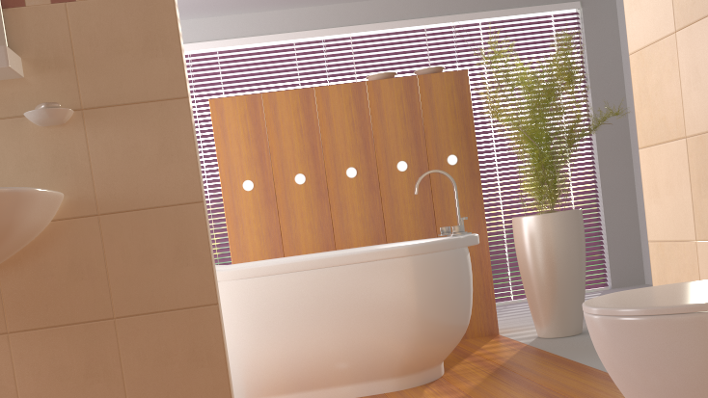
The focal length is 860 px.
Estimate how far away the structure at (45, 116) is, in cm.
210.6
